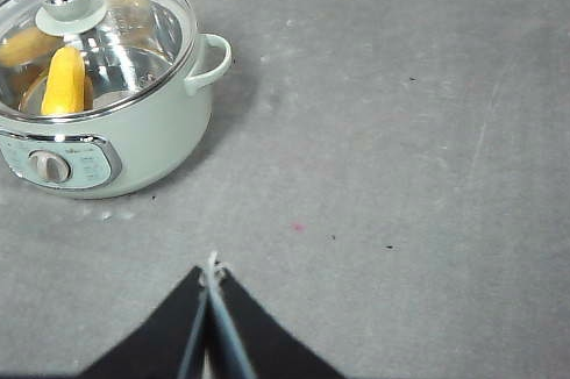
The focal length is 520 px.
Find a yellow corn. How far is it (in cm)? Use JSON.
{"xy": [65, 81], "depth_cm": 55.9}
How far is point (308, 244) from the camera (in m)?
0.513
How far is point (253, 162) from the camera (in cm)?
58.5
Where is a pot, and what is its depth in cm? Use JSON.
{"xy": [93, 91], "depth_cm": 63.2}
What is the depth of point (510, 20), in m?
0.684
